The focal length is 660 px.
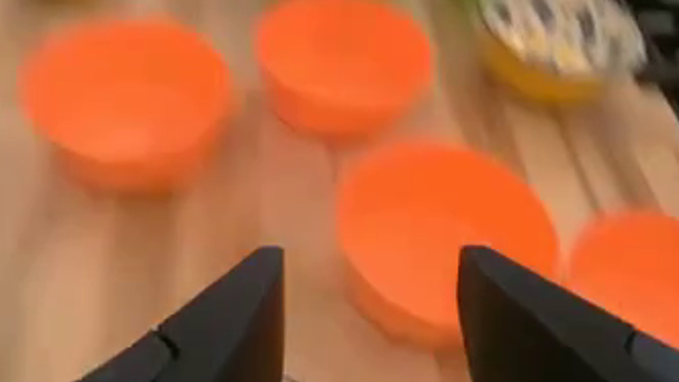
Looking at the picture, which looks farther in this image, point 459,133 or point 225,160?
point 459,133

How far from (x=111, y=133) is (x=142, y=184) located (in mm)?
56

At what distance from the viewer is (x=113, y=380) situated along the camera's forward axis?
63 mm

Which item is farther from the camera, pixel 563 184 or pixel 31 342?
pixel 563 184

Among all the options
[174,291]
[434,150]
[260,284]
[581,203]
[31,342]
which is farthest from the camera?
[581,203]

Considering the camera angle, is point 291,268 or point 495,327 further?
point 291,268

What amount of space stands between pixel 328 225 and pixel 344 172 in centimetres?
4.5

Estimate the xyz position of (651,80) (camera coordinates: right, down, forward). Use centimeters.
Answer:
(24.7, -8.8, 53.0)

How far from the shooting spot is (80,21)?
472 millimetres

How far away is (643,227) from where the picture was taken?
0.38 m

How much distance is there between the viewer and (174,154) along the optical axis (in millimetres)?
358

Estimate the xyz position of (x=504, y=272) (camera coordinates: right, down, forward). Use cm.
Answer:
(2.3, 1.2, 9.6)

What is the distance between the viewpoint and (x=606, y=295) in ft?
1.27

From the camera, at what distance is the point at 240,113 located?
0.44 meters

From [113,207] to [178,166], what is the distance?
4.4 cm

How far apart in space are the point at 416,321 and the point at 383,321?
0.03m

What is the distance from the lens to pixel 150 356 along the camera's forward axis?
6.8cm

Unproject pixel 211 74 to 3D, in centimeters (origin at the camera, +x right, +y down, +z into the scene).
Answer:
(-8.1, -7.4, 41.3)

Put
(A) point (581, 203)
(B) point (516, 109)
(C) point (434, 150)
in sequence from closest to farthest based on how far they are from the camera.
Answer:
(C) point (434, 150)
(A) point (581, 203)
(B) point (516, 109)

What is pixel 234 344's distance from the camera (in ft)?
0.23

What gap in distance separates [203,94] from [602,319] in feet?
1.22

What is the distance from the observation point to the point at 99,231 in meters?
0.36

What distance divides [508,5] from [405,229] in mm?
221
